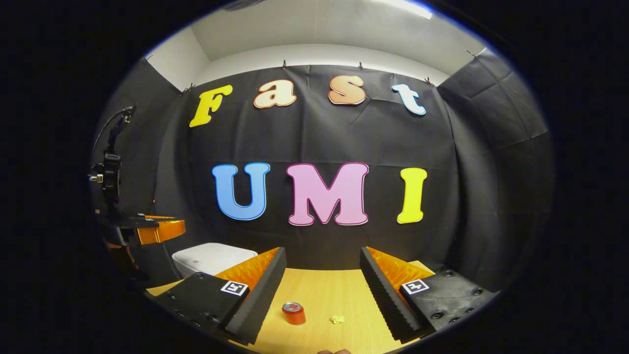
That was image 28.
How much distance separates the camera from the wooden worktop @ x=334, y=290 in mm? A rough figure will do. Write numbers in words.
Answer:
five hundred twenty-four millimetres
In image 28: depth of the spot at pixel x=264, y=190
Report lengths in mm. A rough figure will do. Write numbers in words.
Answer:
six hundred seventy-six millimetres
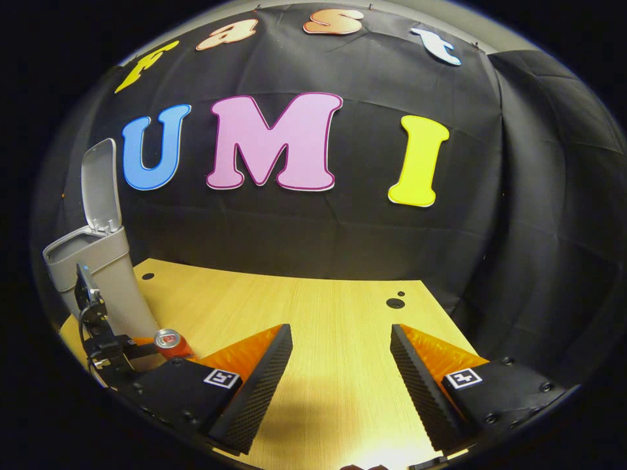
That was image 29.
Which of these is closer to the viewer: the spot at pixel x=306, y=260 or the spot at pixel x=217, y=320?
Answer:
the spot at pixel x=217, y=320
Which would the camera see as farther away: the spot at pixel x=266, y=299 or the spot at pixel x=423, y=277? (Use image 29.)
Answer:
the spot at pixel x=423, y=277
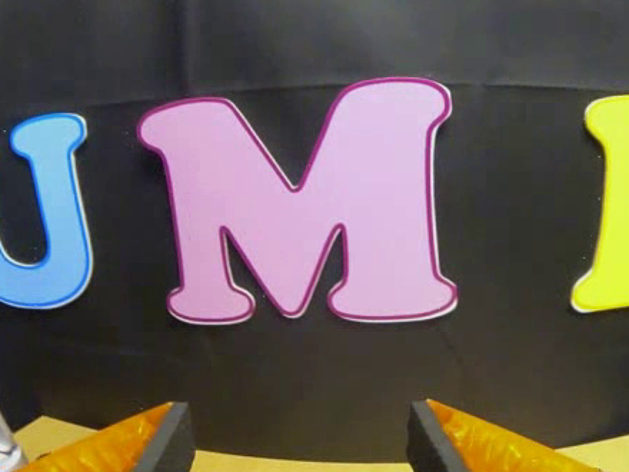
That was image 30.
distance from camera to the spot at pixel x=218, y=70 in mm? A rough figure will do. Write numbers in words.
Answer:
four hundred seventy-three millimetres
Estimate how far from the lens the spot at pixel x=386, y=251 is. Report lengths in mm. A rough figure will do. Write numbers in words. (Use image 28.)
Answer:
six hundred sixty-three millimetres
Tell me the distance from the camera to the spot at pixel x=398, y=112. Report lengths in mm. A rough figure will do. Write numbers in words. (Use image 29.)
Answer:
four hundred forty-one millimetres
